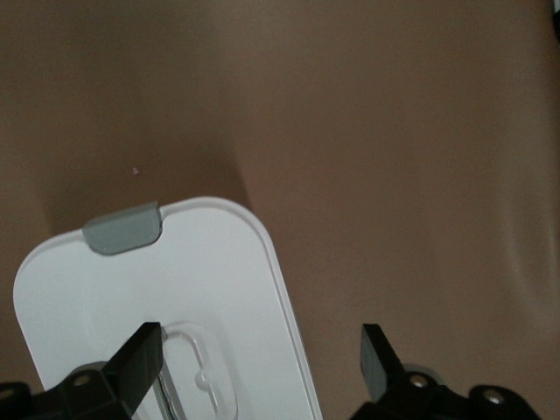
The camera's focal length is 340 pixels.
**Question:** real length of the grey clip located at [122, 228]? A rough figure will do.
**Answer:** 7 cm

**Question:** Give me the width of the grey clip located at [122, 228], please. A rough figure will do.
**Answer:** 3 cm

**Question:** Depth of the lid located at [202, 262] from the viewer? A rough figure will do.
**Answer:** 30 cm

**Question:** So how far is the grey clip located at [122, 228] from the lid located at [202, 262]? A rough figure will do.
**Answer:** 7 cm

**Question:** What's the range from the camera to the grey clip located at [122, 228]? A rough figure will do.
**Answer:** 28 cm

